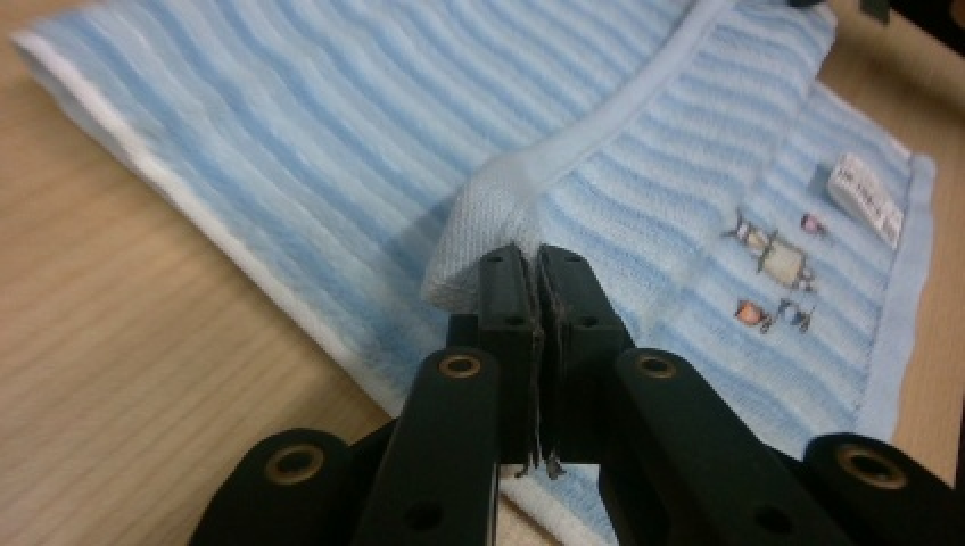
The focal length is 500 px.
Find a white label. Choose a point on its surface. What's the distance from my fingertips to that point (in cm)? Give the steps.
Where the fingertips would meet: pixel (524, 306), depth ≈ 11.4 cm
White label: pixel (868, 196), depth ≈ 21.6 cm
Forward = object depth − fingertip depth = 21.6 − 11.4 = 10.2 cm
Right of the fingertips ≈ 16.0 cm
Down from the fingertips ≈ -4.1 cm
Straight-line distance = √(forward² + right² + down²) = √(10.2² + 16.0² + (-4.1)²) = 19.4 cm
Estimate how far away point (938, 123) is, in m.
0.276
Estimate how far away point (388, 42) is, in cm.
18.5
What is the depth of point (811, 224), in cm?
20.2
